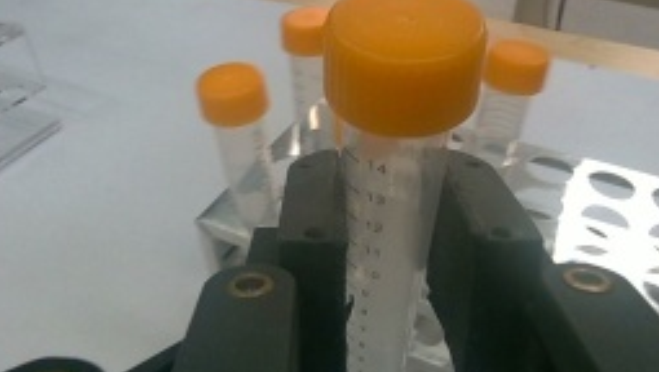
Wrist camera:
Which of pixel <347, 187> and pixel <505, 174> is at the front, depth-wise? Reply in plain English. When pixel <347, 187> and pixel <505, 174> are compared by distance to the camera, the closer is pixel <347, 187>.
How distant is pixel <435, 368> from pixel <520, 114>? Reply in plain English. distance from pixel <520, 114> to pixel <435, 368> is roughly 3.7 inches
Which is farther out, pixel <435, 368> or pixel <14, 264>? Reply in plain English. Between pixel <435, 368> and pixel <14, 264>, the object deeper in the scene is pixel <14, 264>.
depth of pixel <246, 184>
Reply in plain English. From the viewpoint of this photo, pixel <246, 184> is 7.5 inches away.
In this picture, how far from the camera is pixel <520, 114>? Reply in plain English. Pixel <520, 114> sits 7.4 inches from the camera.
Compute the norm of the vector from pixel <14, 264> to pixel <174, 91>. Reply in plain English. The 3D distance between pixel <14, 264> and pixel <174, 91> comes to 7.0 inches.
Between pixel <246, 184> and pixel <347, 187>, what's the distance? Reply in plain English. The distance separating pixel <246, 184> and pixel <347, 187> is roughly 4.6 inches.
